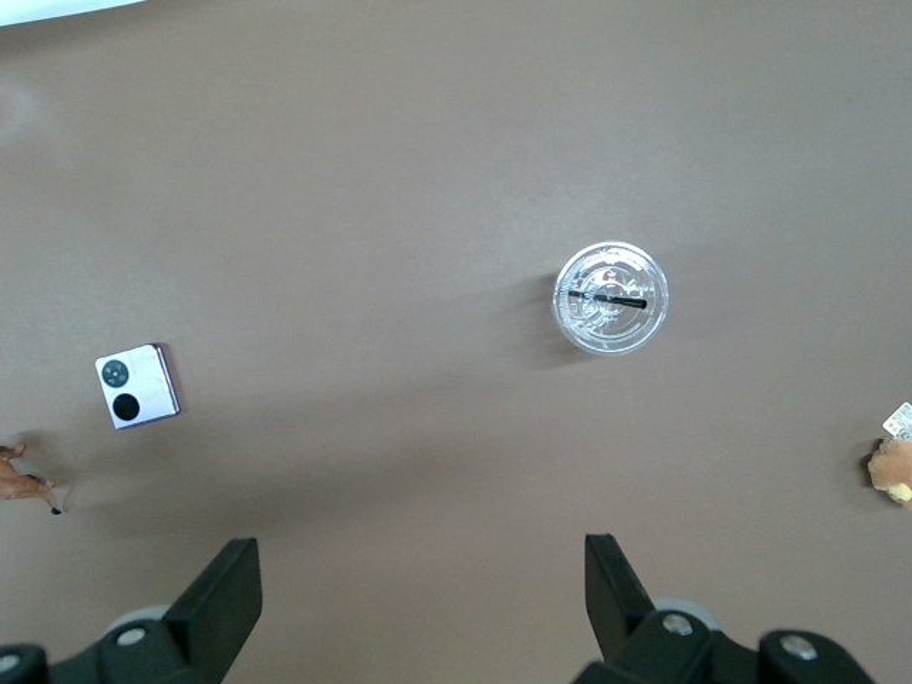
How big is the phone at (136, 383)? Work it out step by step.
Actual span ≈ 8.6 cm
Edge pixels: (127, 351), (148, 422)
Span in the image = √((148 - 127)² + (422 - 351)²) = 74 px
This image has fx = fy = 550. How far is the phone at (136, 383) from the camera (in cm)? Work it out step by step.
Depth = focal length × actual span / span in the image = 550 × 8.6 / 74 = 63.9 cm
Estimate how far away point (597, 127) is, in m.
0.591
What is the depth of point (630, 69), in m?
0.583
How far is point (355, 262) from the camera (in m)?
0.618
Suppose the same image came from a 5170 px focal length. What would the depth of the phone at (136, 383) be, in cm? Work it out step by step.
Depth = focal length × actual span / span in the image = 5170 × 8.6 / 74 = 600.8 cm
